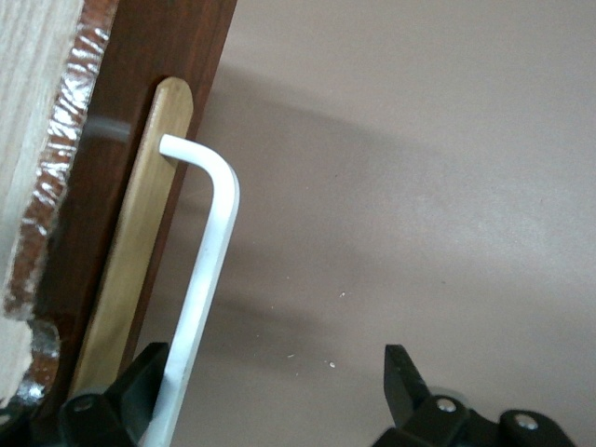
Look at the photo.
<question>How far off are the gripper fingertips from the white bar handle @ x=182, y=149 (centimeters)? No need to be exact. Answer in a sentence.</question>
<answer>The fingertips are 10 cm from the white bar handle @ x=182, y=149.</answer>
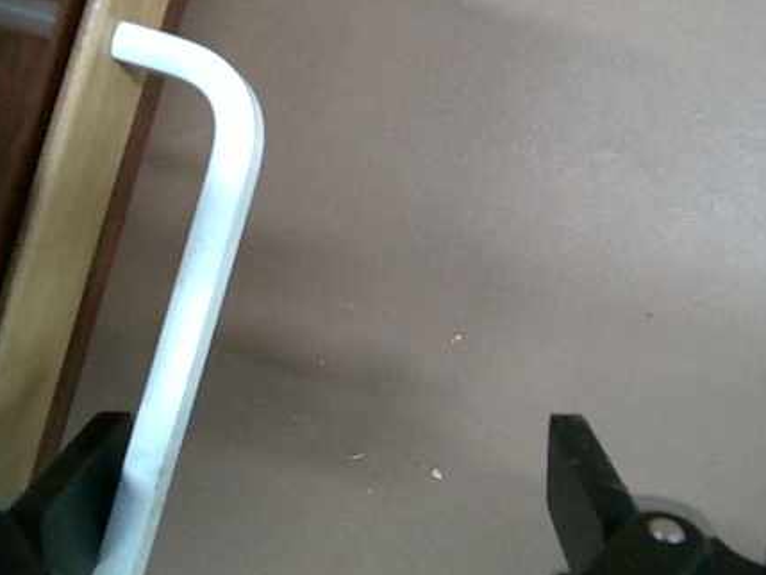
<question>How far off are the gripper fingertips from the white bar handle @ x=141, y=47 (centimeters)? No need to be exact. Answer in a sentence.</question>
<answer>The fingertips are 10 cm from the white bar handle @ x=141, y=47.</answer>
